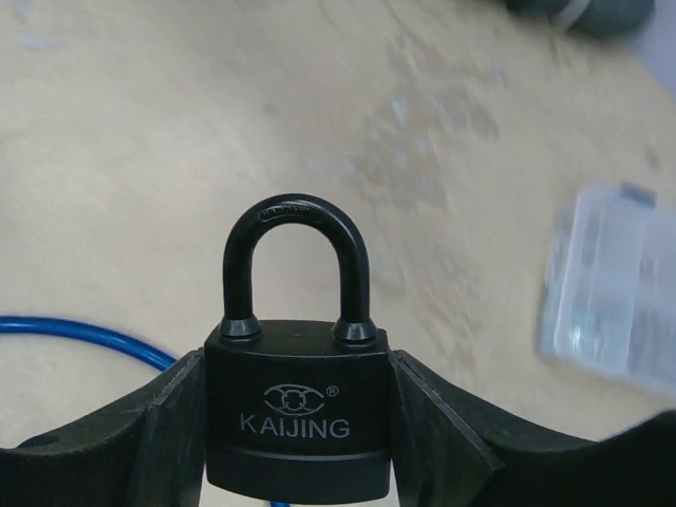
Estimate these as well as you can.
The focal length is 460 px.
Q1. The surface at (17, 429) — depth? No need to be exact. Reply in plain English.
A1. In camera coordinates, the surface at (17, 429) has a depth of 27 centimeters.

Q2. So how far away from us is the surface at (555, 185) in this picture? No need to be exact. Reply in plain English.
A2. The camera's distance to the surface at (555, 185) comes out to 40 centimeters.

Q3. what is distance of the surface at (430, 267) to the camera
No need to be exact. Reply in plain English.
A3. The distance between the lens and the surface at (430, 267) is 36 centimeters.

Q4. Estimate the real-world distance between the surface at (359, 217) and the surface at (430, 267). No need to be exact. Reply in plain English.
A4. The distance separating the surface at (359, 217) and the surface at (430, 267) is roughly 7 centimeters.

